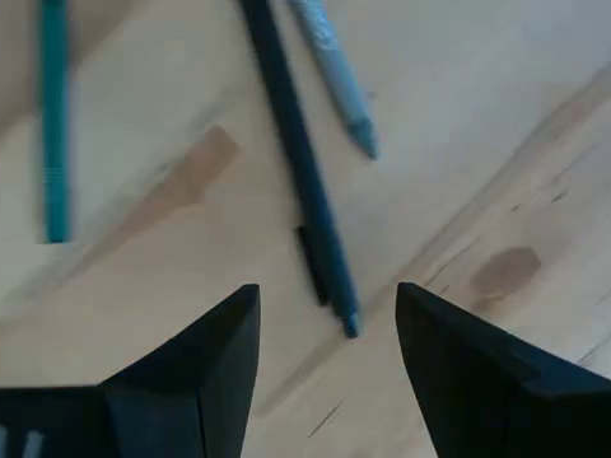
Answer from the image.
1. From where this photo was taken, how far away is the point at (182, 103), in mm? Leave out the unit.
137
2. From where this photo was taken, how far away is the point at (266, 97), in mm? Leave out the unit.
139
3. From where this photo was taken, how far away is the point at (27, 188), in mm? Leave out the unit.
136
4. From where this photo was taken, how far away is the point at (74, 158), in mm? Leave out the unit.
136
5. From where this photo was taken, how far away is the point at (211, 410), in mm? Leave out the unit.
62
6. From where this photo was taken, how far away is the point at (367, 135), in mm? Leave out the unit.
143
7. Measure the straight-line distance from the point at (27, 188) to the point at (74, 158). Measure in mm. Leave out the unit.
19
